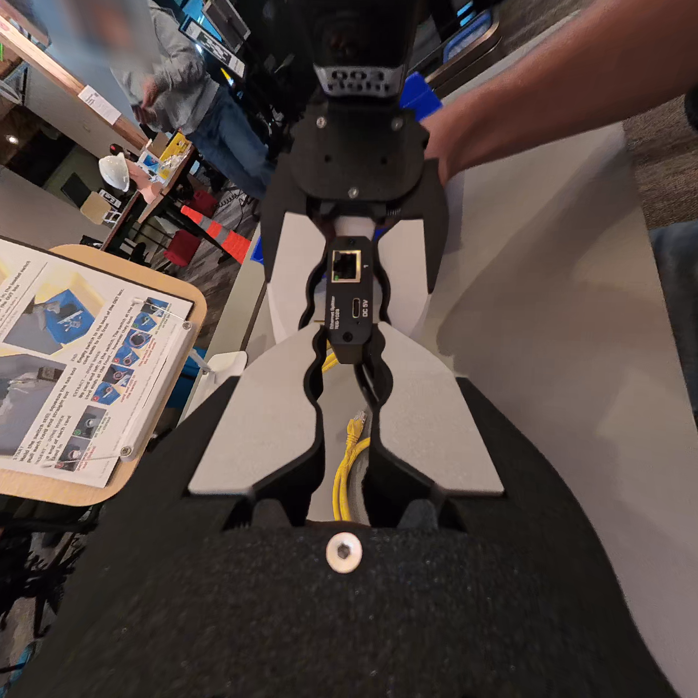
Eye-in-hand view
How far off is the surface at (295, 360) from whoever took this picture, in mm? Number only.
101
depth from camera for the surface at (61, 493)
Use mm. Number only.
372
What's the camera's distance to the surface at (514, 244), in mm? Number only.
309
The surface at (353, 260) or the surface at (167, 152), farther from camera?
surface at (167, 152)
